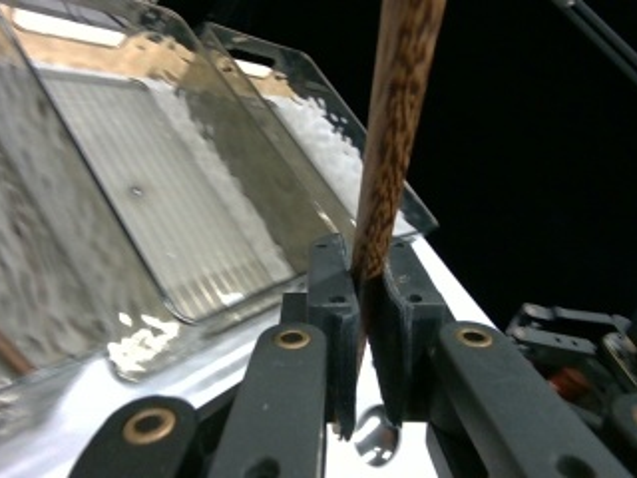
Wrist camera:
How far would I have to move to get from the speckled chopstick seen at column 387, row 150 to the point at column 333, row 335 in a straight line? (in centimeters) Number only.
3.4
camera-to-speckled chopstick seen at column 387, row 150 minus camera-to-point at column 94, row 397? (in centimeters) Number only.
-15.1
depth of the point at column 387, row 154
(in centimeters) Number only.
7.1
